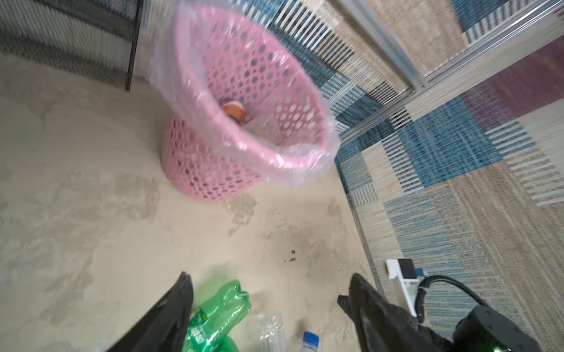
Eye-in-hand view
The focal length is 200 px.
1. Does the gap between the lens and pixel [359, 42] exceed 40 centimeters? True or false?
true
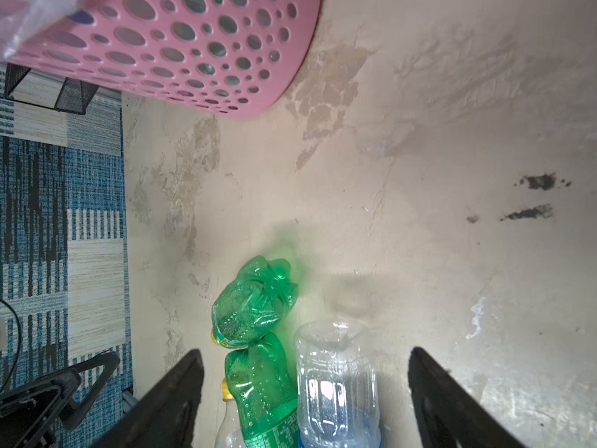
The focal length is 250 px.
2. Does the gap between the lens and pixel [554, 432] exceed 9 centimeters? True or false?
true
